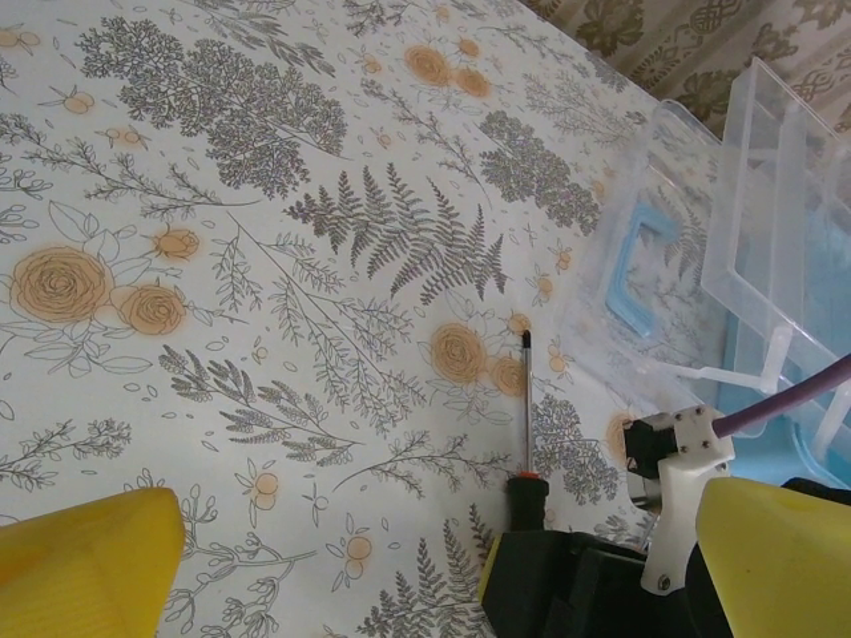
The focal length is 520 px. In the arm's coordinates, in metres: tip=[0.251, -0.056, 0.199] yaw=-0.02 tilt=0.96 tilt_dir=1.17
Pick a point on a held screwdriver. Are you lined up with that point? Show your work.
Held screwdriver: pixel (527, 419)
Going straight down, the gripper lands at: (255, 533)
Error right in the picture: about 0.164 m
Error up in the picture: about 0.070 m
Picture right, in the arm's axes = (cos(yaw), sin(yaw)) = (cos(-0.02), sin(-0.02)) = (1.000, -0.020)
Picture up, in the arm's axes = (-sin(yaw), cos(yaw)) = (0.020, 1.000)
Move = error right * picture right + error up * picture up = 0.164 * (1.000, -0.020) + 0.070 * (0.020, 1.000) = (0.165, 0.067) m
New position = tip + move = (0.251, -0.056) + (0.165, 0.067) = (0.416, 0.011) m
Length of the move = sqrt(0.165^2 + 0.067^2) = 0.178 m
Lined up (within 0.02 m)? 0.178 >= 0.02, so no
